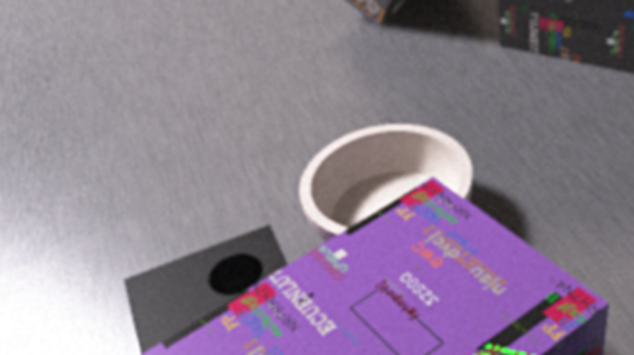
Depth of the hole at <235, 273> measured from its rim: 1.2 centimetres
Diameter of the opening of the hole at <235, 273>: 2.2 centimetres
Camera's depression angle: 39°
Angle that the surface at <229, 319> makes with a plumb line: 90°
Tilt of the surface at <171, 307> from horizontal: 0°
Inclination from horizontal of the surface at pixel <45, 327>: 0°
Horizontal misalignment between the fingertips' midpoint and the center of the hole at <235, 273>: 14.2 centimetres
